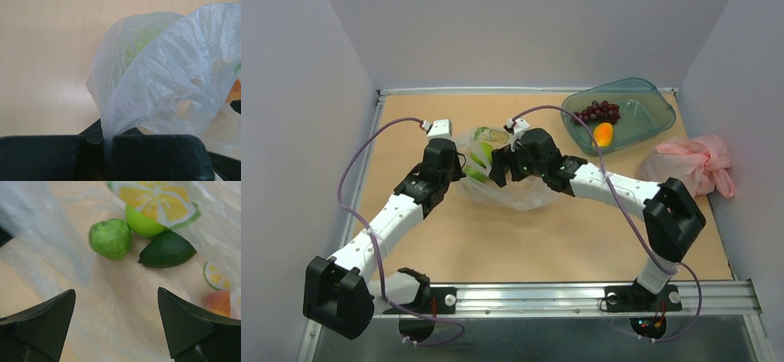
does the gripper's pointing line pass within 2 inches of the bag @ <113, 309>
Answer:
No.
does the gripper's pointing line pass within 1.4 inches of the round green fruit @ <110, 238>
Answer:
Yes.
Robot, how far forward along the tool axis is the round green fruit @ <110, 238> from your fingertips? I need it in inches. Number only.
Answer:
4.0
